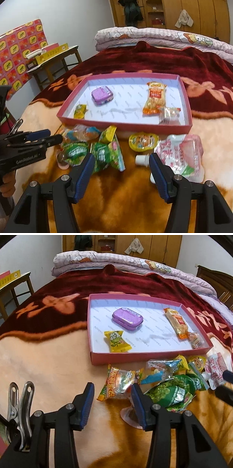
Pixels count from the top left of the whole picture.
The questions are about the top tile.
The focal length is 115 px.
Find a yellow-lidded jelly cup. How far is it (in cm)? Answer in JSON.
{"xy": [143, 142], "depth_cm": 17.8}
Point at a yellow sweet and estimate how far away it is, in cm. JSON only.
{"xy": [80, 111], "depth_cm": 24.5}
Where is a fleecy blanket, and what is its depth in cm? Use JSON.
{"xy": [122, 205], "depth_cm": 13.5}
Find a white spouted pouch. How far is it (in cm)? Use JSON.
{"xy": [180, 154], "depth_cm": 13.8}
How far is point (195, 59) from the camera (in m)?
0.46
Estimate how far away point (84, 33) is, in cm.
158.6
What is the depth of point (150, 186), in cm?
14.7
